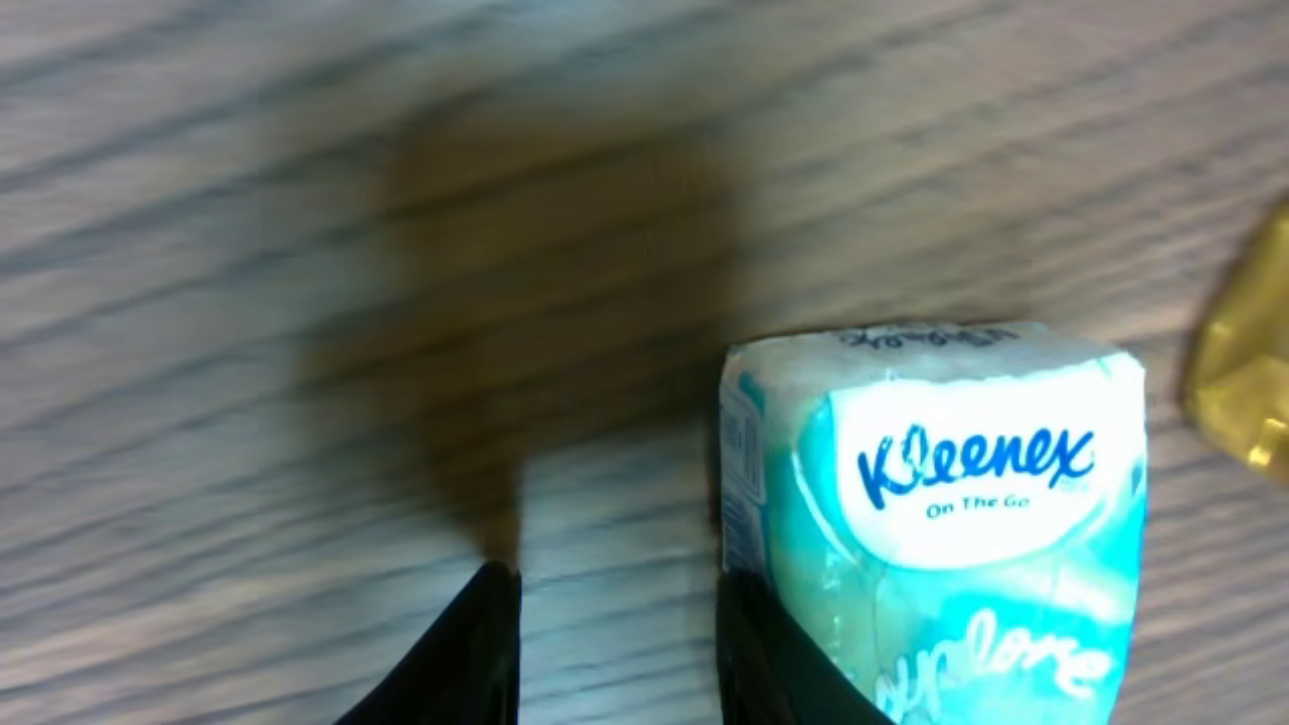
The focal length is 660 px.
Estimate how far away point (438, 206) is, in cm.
8.5
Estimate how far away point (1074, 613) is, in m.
0.080
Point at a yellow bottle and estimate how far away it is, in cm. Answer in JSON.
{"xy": [1237, 381], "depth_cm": 10.7}
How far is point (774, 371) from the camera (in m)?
0.081
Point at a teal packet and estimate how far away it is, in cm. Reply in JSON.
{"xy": [933, 444], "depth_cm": 7.4}
